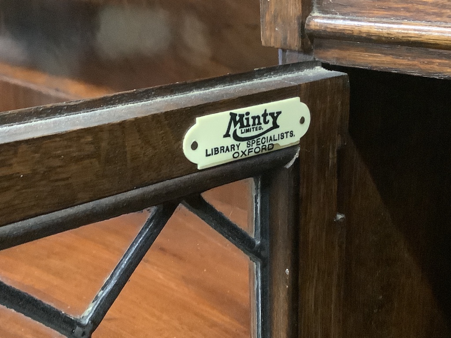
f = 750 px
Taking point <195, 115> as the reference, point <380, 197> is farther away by 3.8 in.
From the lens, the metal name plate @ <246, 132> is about 11.1 in away.
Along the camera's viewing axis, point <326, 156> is 12.3 in out.
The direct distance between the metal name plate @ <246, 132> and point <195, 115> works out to 0.9 in.
